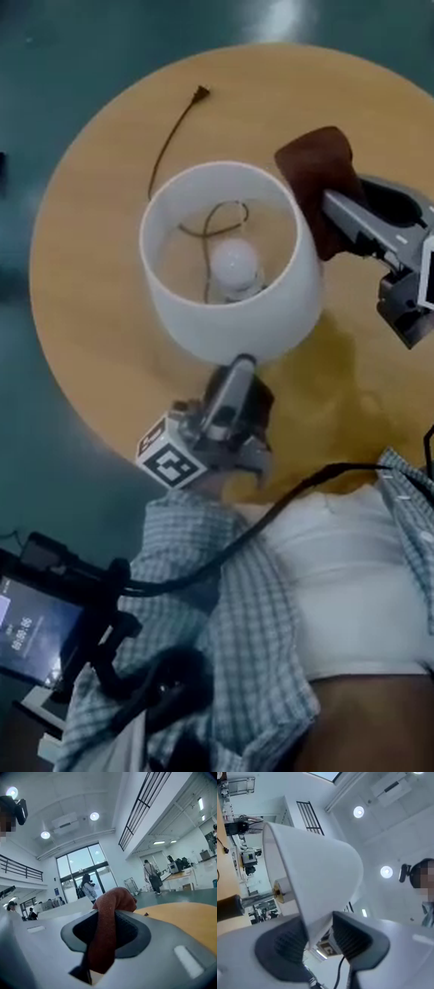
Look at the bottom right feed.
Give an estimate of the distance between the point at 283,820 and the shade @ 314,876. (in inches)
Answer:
187.4 inches.
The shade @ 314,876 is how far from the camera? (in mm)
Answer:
102 millimetres.
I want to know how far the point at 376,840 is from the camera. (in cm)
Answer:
353.2 centimetres.
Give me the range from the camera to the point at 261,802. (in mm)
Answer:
2268 millimetres.
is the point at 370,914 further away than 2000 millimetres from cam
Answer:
Yes.
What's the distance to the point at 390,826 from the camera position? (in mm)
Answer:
2941 millimetres.
